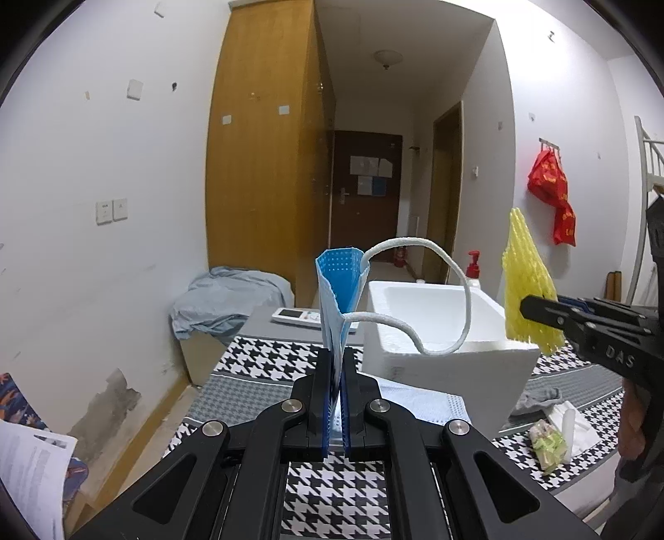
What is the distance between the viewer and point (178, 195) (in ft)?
3.592

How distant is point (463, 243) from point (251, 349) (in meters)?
1.947

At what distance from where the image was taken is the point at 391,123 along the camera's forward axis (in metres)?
3.257

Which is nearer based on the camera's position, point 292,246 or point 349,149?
point 292,246

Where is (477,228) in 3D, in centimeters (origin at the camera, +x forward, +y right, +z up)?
(163.8, 106.3, 44.7)

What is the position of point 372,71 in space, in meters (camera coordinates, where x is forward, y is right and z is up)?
(2.131, 0.440, 2.511)

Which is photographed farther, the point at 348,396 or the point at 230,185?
the point at 230,185

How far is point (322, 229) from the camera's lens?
297.4cm

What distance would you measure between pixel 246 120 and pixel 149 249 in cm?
90.9

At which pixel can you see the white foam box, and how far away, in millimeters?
[448,365], 194 millimeters

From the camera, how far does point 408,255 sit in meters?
3.672

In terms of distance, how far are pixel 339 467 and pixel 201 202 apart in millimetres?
1541

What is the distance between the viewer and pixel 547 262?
49.39 inches

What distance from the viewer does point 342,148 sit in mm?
3460

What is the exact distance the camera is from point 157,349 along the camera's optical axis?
3.329ft

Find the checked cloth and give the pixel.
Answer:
(265, 357)

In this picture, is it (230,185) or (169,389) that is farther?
(230,185)

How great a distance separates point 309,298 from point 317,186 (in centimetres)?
104.8

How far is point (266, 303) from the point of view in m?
1.244

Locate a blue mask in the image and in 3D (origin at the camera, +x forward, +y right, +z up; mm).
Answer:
[338,299], at (106, 2, -4)
